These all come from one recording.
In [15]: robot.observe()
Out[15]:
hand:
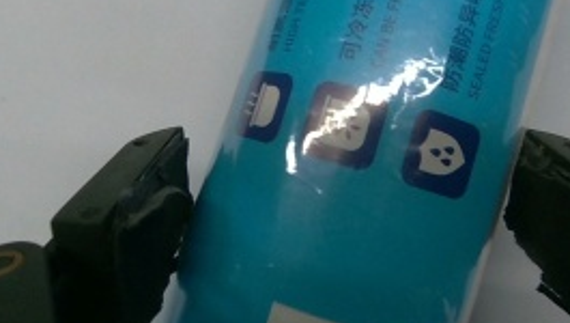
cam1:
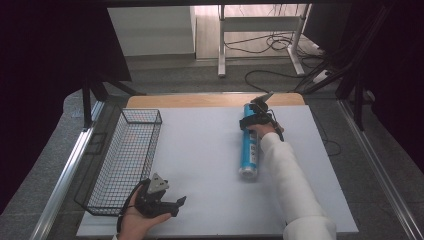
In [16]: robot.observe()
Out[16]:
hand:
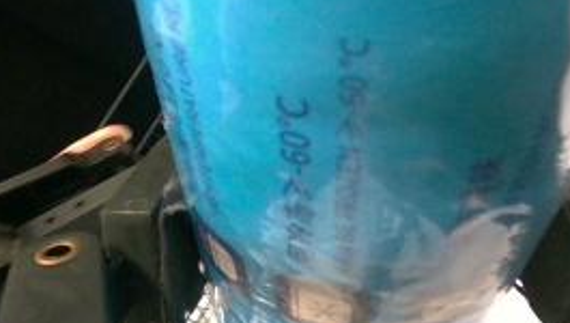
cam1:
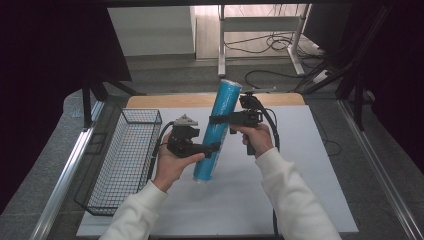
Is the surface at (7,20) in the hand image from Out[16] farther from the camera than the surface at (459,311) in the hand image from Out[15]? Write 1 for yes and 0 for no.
1
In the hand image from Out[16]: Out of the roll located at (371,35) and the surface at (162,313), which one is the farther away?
surface at (162,313)
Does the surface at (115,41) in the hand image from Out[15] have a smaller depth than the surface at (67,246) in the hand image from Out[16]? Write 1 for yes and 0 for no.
0
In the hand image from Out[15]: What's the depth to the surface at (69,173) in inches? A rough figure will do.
6
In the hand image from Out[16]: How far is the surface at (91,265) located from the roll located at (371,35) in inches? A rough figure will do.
2
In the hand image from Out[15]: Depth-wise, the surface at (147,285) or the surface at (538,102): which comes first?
surface at (147,285)
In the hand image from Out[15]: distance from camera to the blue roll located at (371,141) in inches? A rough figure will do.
3
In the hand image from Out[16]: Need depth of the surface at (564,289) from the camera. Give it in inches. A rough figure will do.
3
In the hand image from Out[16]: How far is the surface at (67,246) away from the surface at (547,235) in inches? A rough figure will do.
3
